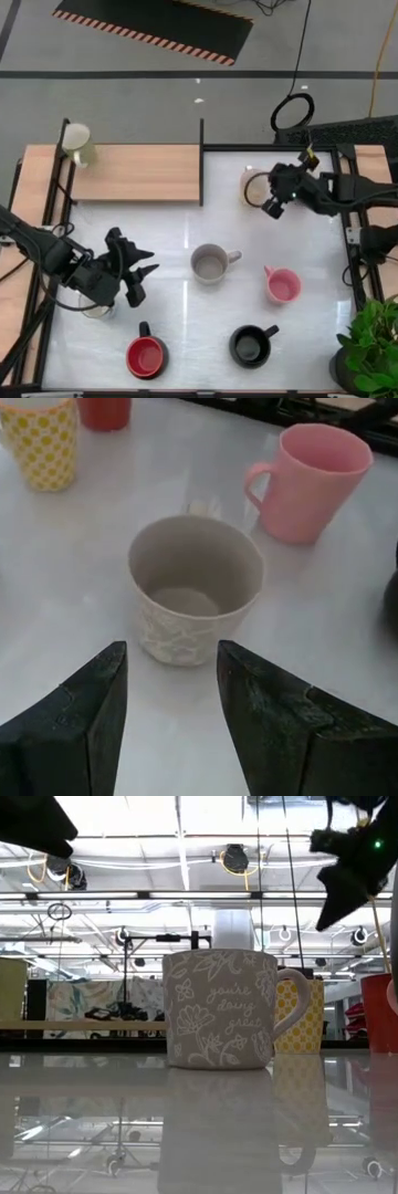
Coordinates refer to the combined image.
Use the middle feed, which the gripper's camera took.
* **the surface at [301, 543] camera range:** 17 inches.
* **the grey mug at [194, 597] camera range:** 14 inches.
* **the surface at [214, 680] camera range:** 12 inches.
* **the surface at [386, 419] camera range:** 22 inches.
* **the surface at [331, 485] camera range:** 14 inches.
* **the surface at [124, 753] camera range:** 10 inches.
